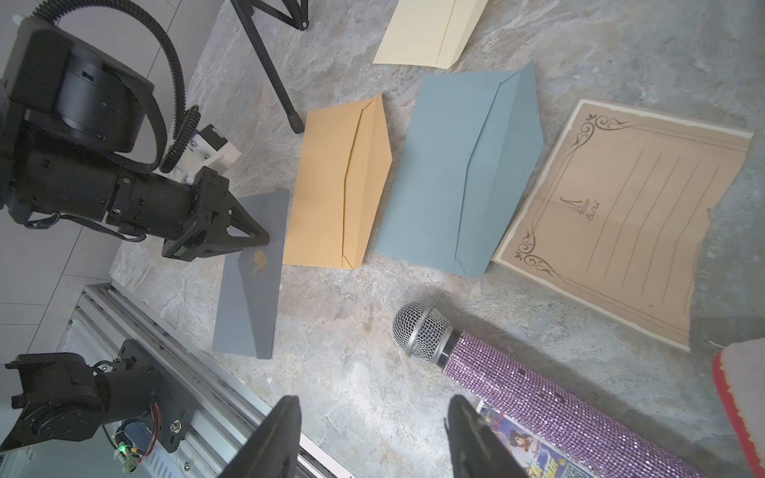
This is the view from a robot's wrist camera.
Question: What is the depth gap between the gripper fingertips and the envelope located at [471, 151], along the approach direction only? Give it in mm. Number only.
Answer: 252

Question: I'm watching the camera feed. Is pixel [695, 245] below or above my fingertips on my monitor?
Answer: above

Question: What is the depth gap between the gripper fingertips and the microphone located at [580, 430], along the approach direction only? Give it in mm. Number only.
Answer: 56

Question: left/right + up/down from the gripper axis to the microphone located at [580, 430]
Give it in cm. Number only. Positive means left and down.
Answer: (-14.9, 10.2)

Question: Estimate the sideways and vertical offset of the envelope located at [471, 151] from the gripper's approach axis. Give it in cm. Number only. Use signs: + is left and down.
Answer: (-11.0, -4.9)

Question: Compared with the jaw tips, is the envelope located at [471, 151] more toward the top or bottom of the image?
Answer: top

